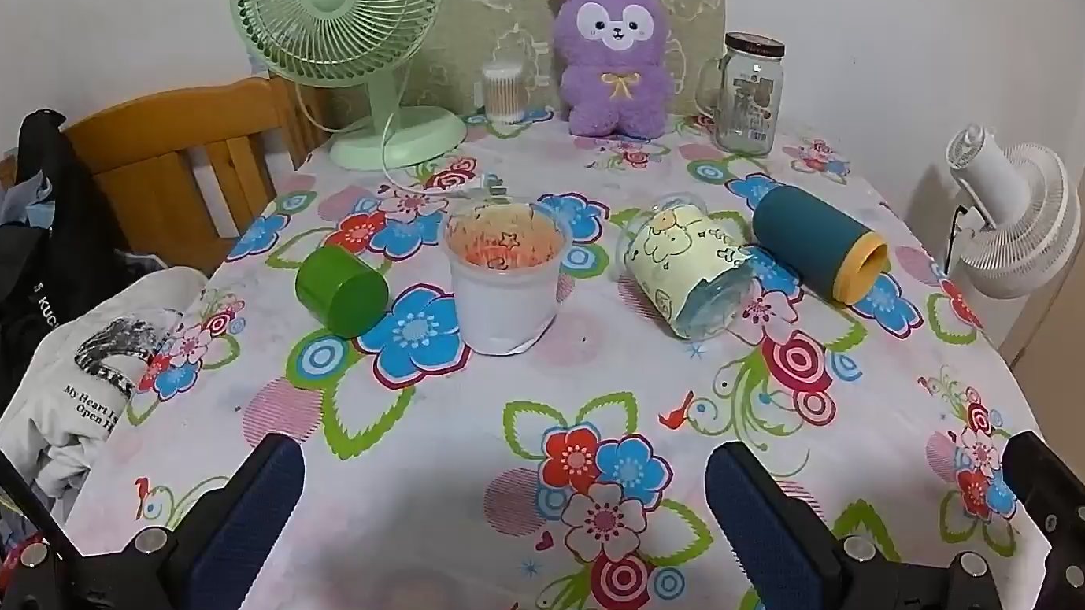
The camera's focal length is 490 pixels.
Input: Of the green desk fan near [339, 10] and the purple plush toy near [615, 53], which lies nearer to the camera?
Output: The green desk fan
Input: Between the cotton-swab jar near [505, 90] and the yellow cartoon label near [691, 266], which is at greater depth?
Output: The cotton-swab jar
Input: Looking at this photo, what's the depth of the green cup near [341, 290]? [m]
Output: 0.297m
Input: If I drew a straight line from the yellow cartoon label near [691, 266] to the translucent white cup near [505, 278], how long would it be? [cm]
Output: 11.0cm
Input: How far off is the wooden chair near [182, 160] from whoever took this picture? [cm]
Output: 68.3cm
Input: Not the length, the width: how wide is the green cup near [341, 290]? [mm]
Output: 66mm
